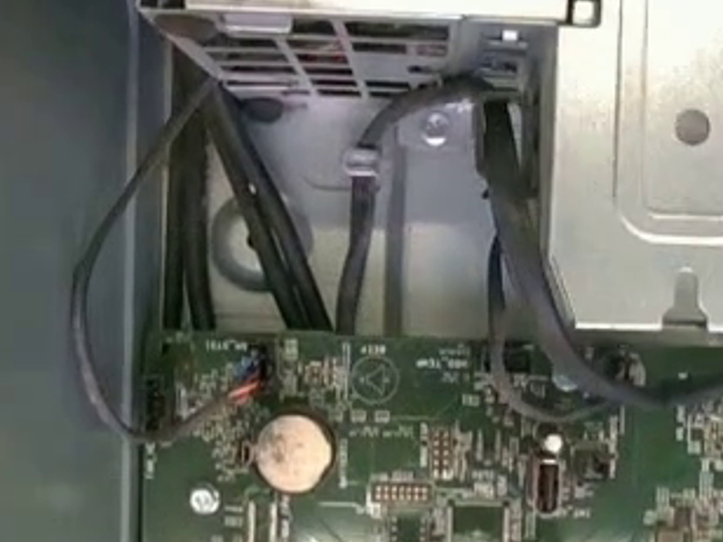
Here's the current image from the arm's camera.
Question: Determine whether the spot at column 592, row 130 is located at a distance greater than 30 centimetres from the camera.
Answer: Nope.

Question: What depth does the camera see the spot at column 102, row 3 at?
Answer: 22.1 centimetres.

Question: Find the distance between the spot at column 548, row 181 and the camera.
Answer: 16.4 centimetres.

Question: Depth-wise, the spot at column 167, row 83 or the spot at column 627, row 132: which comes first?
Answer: The spot at column 627, row 132.

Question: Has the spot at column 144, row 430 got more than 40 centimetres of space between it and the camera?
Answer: Nope.

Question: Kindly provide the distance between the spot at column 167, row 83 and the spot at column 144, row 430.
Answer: 9.1 centimetres.

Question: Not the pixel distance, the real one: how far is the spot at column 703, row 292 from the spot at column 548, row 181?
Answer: 3.4 centimetres.

